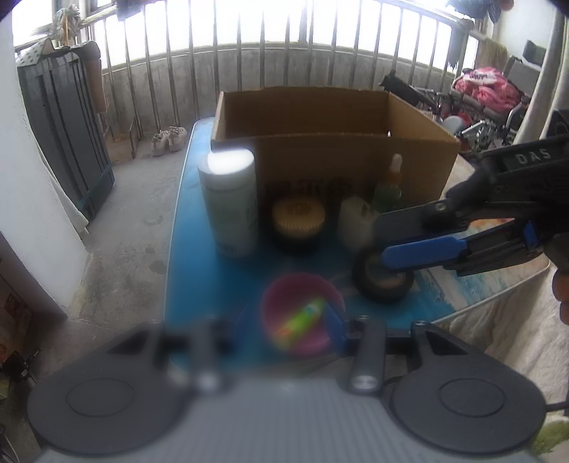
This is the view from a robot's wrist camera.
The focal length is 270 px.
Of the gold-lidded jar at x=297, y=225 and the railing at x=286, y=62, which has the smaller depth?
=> gold-lidded jar
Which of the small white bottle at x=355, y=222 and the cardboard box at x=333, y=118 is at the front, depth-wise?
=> small white bottle
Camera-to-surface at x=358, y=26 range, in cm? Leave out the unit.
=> 121.2
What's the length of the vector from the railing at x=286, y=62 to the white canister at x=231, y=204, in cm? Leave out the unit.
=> 166.9
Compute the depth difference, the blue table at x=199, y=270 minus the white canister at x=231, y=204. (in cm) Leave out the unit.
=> 4.2
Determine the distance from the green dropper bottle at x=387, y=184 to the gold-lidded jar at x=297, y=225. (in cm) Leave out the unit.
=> 11.3
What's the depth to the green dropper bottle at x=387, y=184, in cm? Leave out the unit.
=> 28.0
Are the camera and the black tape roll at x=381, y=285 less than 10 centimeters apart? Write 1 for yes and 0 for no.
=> 0
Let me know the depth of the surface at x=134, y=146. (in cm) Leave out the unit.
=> 151.8
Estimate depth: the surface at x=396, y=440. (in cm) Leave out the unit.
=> 4.0
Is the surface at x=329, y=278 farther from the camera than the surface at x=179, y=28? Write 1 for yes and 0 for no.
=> 0
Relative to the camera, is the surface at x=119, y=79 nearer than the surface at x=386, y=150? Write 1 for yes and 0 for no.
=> 0
